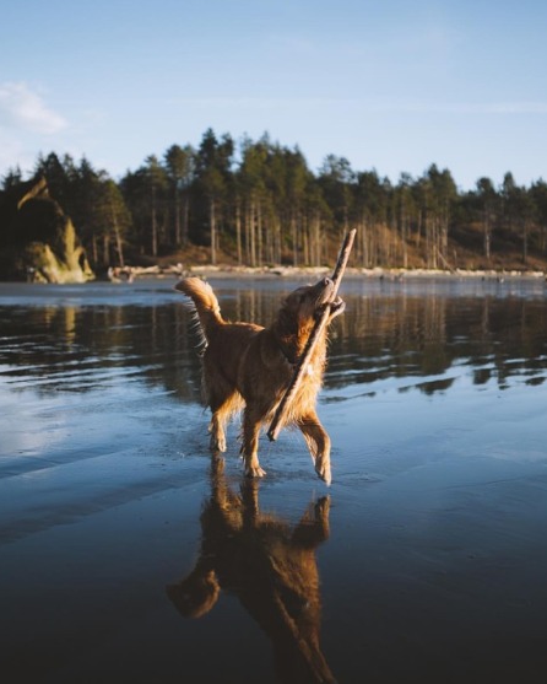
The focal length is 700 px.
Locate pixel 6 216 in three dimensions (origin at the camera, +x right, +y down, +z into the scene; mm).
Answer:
(-26499, -12420, 69512)

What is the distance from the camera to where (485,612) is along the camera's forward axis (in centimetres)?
377

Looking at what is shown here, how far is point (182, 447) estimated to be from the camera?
7548mm

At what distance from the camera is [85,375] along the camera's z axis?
39.6 feet

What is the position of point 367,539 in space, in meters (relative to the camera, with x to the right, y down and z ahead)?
(0.65, 1.36, 4.86)

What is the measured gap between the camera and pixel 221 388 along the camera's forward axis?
781cm

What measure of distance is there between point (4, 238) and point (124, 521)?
6798 centimetres

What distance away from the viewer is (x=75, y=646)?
11.1 feet

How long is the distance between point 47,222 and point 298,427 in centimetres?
6728

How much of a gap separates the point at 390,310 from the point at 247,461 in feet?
81.7

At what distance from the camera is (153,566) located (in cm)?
437

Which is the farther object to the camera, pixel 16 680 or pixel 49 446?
pixel 49 446

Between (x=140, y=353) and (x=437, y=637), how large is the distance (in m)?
12.4

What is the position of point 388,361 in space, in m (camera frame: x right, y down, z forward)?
(2.27, 0.39, 13.93)

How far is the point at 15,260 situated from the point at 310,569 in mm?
66112

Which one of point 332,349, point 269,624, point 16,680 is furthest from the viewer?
point 332,349

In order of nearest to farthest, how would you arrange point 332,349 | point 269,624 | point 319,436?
1. point 269,624
2. point 319,436
3. point 332,349

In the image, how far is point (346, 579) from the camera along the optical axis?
13.8 feet

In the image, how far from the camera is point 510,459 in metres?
6.90

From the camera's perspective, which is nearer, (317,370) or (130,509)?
(130,509)

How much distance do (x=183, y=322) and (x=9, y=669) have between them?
20.9 m

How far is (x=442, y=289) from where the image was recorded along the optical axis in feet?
203

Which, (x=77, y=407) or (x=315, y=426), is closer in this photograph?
(x=315, y=426)
